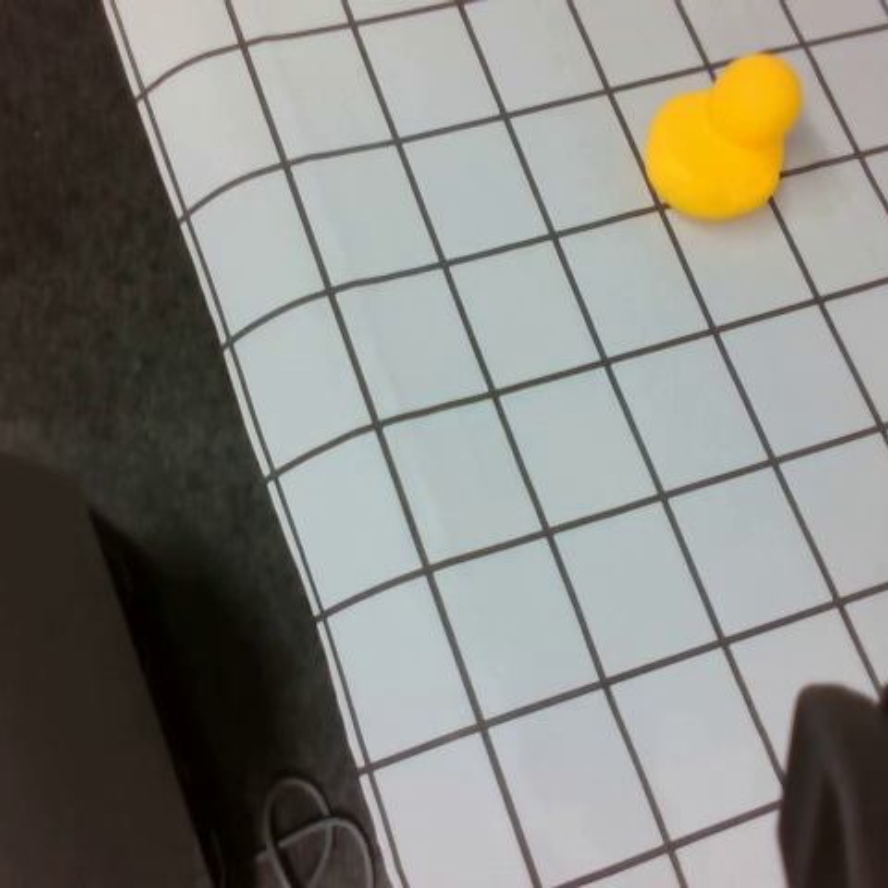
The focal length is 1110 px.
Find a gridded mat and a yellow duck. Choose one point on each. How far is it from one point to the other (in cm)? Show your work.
Gridded mat: at (579, 465), depth ≈ 36.2 cm
Yellow duck: at (726, 134), depth ≈ 37.5 cm
Gap across the image ≈ 12.1 cm
Depth gap = 37.5 − 36.2 = 1.3 cm
Straight-line distance = √(gap across the image² + depth gap²) = √(12.1² + 1.3²) = 12.2 cm
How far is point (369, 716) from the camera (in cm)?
33.3
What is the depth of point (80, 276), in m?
1.247
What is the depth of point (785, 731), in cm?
34.6
